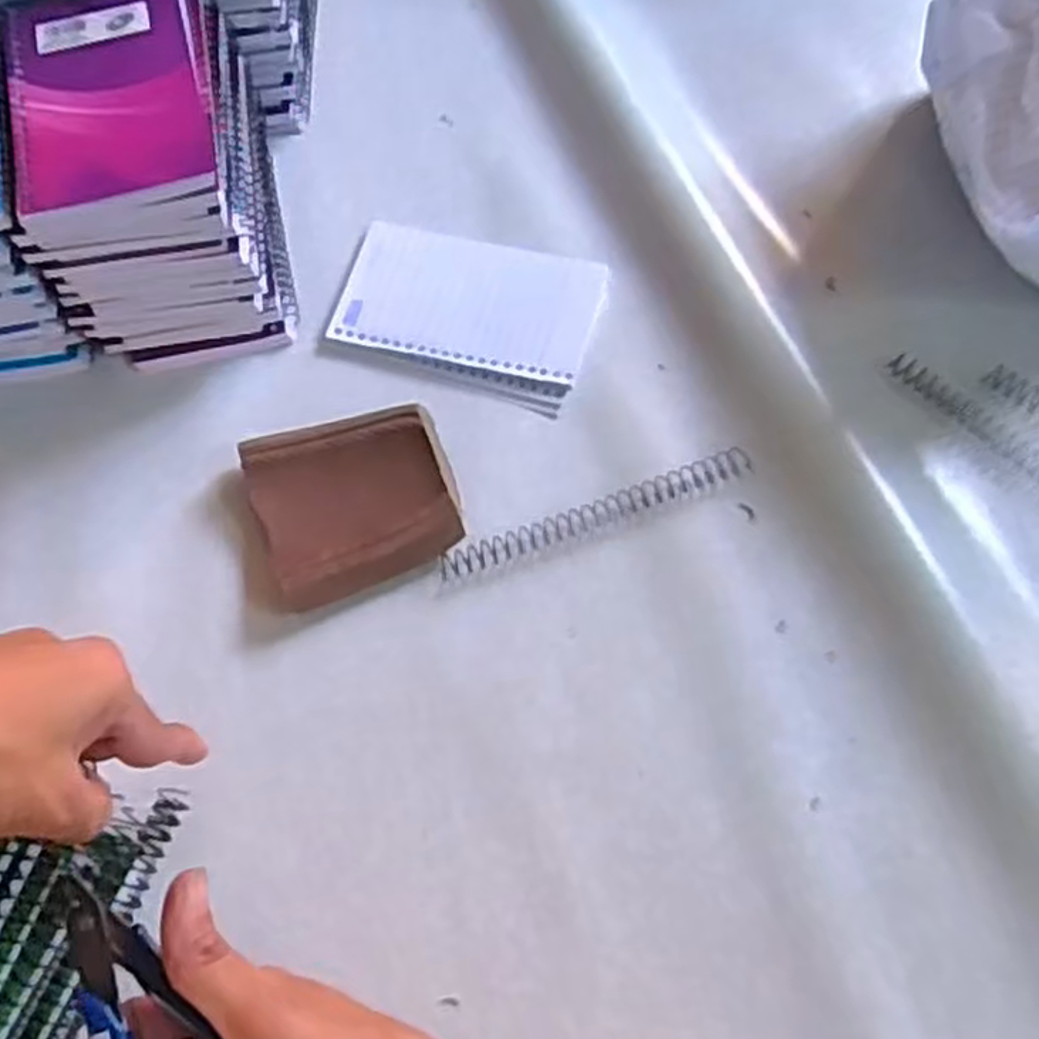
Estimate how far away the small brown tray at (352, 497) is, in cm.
45.0
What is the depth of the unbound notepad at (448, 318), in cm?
49.9
